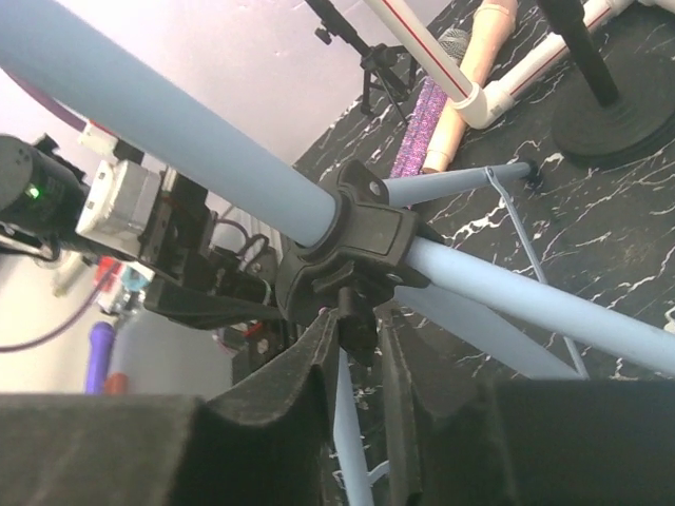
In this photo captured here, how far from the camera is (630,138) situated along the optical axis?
350 millimetres

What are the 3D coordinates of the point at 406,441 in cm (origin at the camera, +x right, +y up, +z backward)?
(1.1, -2.9, -6.9)

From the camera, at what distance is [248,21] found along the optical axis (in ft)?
2.29

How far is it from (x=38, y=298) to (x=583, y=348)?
3.00 meters

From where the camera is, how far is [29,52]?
3.91 inches

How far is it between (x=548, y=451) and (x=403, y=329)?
88 mm

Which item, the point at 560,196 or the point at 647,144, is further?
the point at 560,196

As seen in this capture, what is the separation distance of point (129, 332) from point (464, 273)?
1.02 meters

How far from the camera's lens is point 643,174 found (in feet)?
1.13

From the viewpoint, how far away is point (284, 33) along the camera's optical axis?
2.354 ft

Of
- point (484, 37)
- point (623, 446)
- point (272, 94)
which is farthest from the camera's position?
point (272, 94)

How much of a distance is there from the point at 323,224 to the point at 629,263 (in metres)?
0.28

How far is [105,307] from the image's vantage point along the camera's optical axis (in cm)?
111.6

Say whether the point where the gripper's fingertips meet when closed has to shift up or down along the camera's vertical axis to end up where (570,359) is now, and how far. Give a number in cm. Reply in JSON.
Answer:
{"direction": "down", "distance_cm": 5.8}

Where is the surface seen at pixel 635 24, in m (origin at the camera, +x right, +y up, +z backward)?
(0.281, 0.215, -0.411)

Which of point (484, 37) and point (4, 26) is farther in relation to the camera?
point (484, 37)

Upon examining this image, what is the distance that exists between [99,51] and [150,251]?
0.24 meters

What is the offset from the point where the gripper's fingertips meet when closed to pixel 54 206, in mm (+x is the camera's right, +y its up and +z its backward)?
(-206, 53, -182)

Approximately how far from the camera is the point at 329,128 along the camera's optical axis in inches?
30.37

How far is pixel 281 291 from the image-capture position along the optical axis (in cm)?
16.3

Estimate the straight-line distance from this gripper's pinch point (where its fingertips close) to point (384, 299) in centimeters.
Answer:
1.0

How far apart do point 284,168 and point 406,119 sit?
47.9 centimetres

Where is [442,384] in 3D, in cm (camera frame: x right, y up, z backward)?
(1.9, -2.4, -8.1)

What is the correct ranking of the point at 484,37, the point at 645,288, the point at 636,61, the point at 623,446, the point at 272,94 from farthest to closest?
the point at 272,94 → the point at 484,37 → the point at 636,61 → the point at 645,288 → the point at 623,446

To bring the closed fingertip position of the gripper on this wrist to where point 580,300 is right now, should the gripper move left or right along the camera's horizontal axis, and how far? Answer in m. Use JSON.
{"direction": "right", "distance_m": 0.069}

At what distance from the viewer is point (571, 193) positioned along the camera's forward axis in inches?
15.19

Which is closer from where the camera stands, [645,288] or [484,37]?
[645,288]
